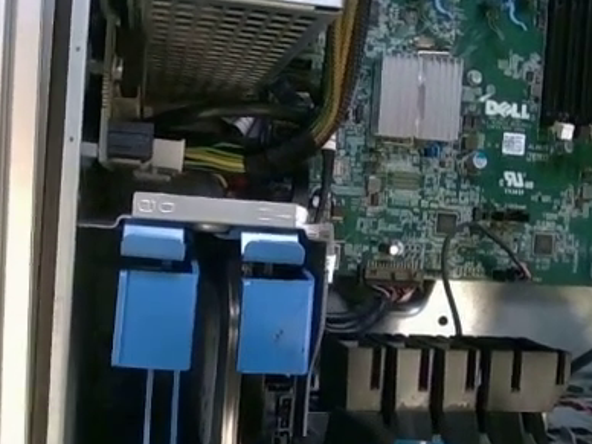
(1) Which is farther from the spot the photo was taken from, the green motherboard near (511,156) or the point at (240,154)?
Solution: green motherboard near (511,156)
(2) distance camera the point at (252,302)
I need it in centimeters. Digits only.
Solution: 16.2
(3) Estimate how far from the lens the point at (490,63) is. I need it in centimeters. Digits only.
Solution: 32.7
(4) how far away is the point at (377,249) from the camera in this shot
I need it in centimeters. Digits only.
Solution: 31.4
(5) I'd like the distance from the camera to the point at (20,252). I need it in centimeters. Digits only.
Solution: 29.4
